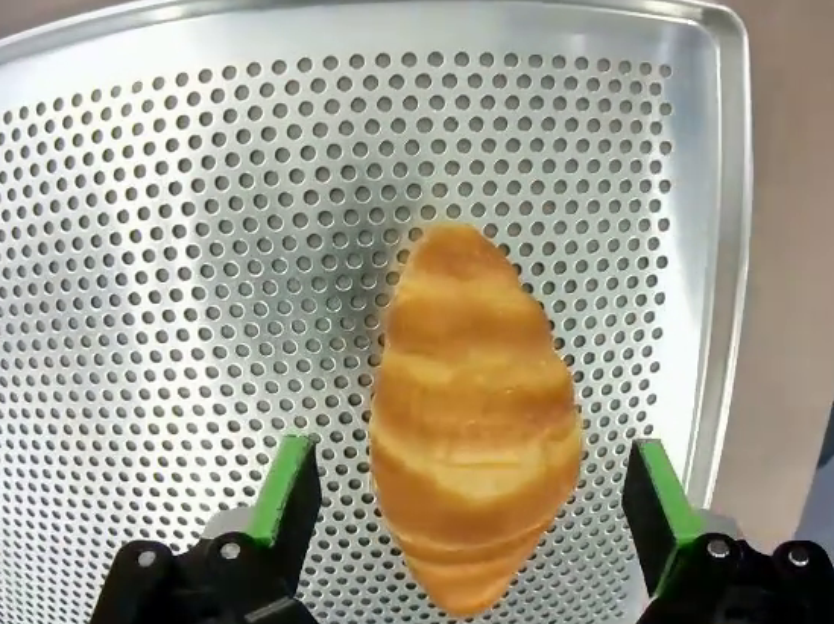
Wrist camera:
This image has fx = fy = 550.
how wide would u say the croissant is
6.3 cm
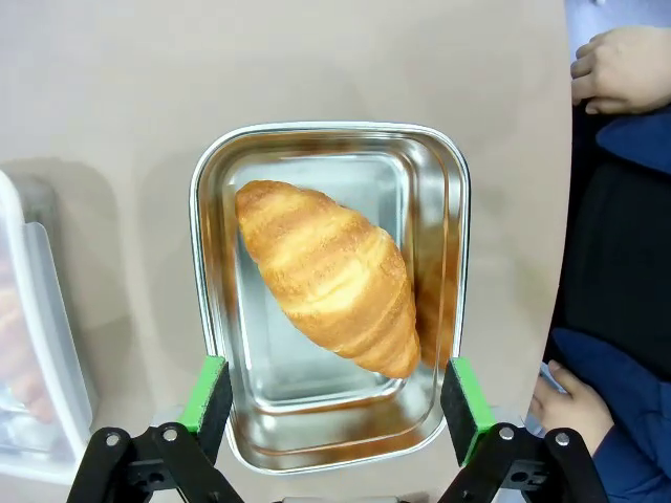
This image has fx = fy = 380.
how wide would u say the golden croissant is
6.5 cm
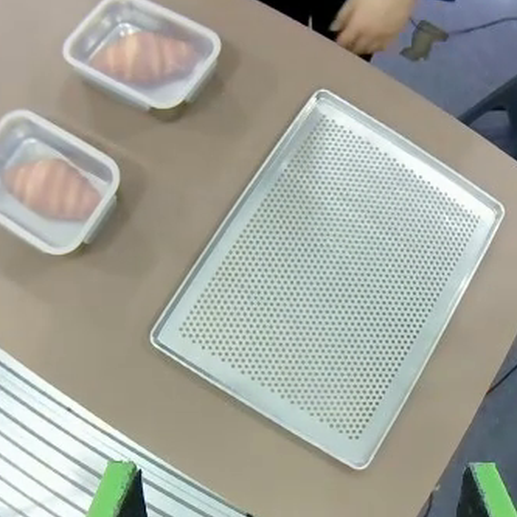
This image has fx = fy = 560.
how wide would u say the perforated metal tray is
31.0 cm
